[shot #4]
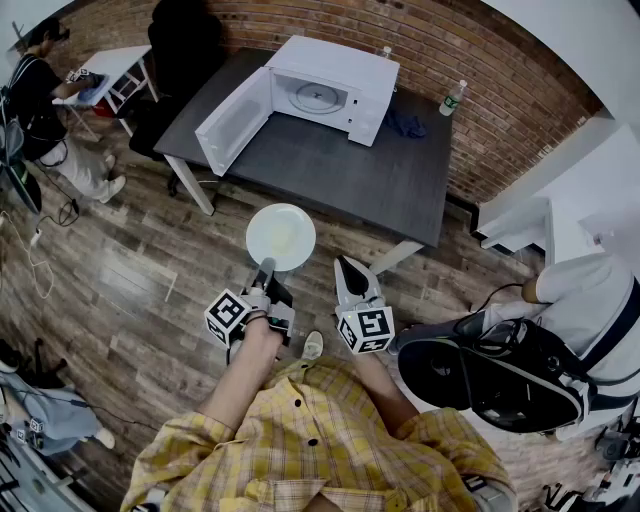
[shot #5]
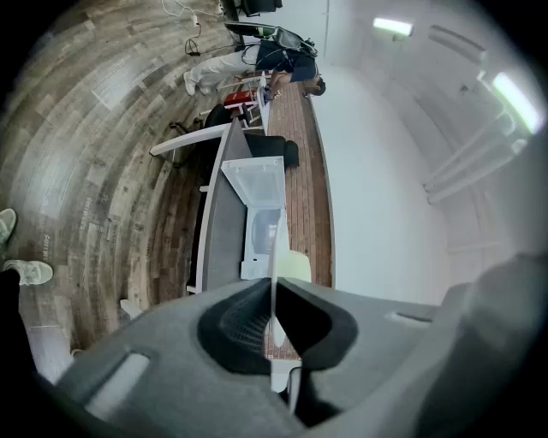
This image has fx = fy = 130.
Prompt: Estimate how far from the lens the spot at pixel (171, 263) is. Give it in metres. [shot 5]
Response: Close to 0.98 m.

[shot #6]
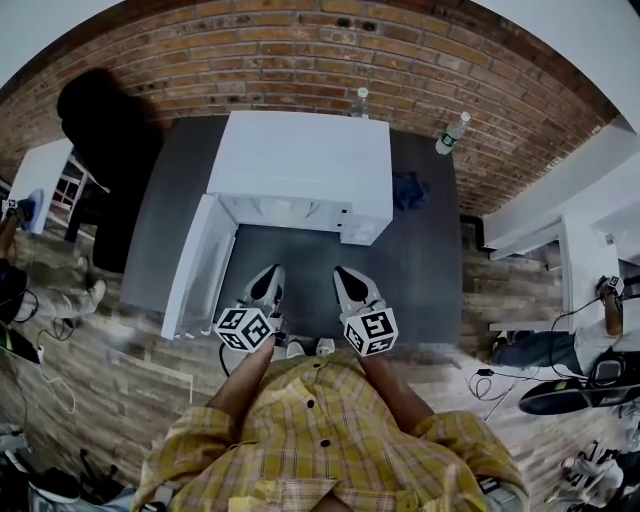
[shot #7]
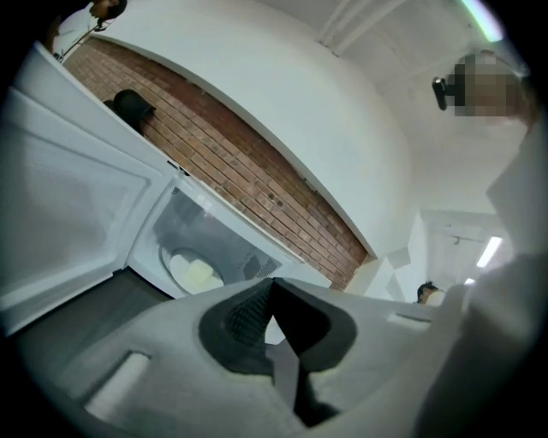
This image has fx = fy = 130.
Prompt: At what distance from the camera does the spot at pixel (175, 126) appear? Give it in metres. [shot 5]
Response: Somewhere near 0.88 m.

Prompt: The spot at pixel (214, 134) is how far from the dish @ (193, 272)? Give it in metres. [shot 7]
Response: About 0.73 m apart.

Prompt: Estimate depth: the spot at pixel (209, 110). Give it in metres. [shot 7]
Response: 0.60 m or so.

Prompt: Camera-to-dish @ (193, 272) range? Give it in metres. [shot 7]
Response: Looks like 0.27 m.

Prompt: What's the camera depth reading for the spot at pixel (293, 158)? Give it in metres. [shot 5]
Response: I'd say 1.33 m.

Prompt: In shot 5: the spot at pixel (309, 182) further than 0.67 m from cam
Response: Yes.

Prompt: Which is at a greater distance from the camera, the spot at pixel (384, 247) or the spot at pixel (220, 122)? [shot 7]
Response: The spot at pixel (384, 247), it's more distant.

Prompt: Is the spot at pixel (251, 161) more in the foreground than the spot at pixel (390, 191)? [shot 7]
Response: Yes.

